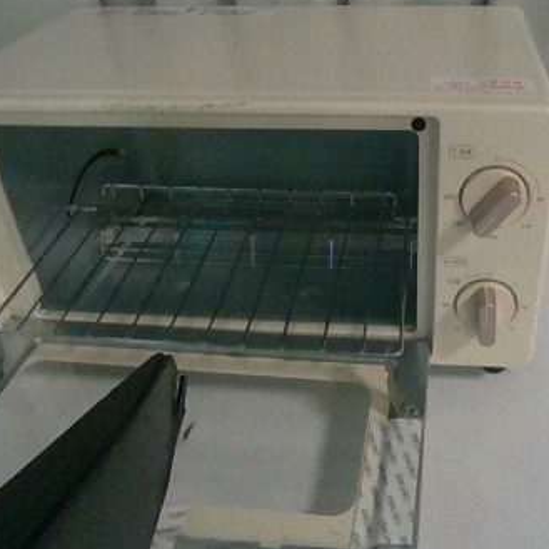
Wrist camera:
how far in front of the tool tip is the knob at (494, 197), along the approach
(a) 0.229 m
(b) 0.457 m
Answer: a
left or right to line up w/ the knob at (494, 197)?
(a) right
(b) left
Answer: a
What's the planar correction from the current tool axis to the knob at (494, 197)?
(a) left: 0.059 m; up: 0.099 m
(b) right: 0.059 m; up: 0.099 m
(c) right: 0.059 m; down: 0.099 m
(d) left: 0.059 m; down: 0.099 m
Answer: c
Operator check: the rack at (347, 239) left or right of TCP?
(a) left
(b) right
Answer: a
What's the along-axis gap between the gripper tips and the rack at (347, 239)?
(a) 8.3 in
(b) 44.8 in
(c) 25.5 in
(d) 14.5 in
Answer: d
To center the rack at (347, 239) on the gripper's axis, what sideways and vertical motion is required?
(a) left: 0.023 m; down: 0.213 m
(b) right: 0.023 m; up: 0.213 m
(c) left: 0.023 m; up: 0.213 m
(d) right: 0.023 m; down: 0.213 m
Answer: a
